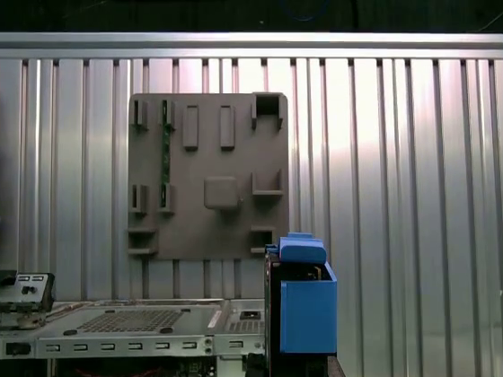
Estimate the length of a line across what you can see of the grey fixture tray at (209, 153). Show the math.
True size ≈ 21.4 cm
Edges: (208, 94), (208, 258)
Size in the image = 258 − 94 = 164 px
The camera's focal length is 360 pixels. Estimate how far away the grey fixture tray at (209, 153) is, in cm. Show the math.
Distance = focal length × true size / size in the image = 360 × 21.4 / 164 = 47.0 cm
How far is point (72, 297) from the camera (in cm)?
45.2
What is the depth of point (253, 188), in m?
0.44
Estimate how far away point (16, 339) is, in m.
0.28
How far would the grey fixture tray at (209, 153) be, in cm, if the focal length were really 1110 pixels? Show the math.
Distance = focal length × true size / size in the image = 1110 × 21.4 / 164 = 144.8 cm
